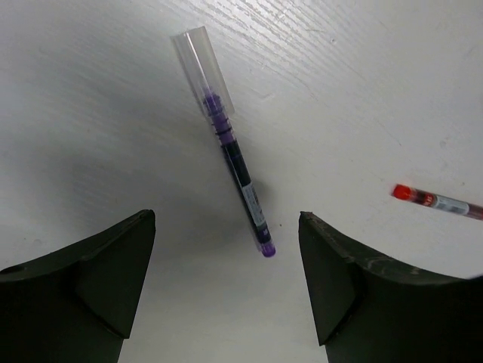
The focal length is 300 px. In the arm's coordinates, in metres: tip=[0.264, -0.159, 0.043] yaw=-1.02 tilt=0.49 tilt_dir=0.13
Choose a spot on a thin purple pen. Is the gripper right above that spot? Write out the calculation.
Thin purple pen: at (235, 162)
Where the gripper would land: (216, 191)
Error right in the image ≈ 0.009 m
Error up in the image ≈ 0.020 m
Image right, in the arm's axes = (cos(yaw), sin(yaw)) = (cos(-1.02), sin(-1.02)) = (0.523, -0.852)
Image up, in the arm's axes = (-sin(yaw), cos(yaw)) = (0.852, 0.523)
Move = error right × image right + error up × image up = 0.009 × (0.523, -0.852) + 0.020 × (0.852, 0.523) = (0.022, 0.003) m
New position = tip + move = (0.264, -0.159) + (0.022, 0.003) = (0.286, -0.156) m
Distance to move = √(0.022² + 0.003²) = 0.022 m
Lined up (within 0.02 m)? 0.022 ≥ 0.02, so no
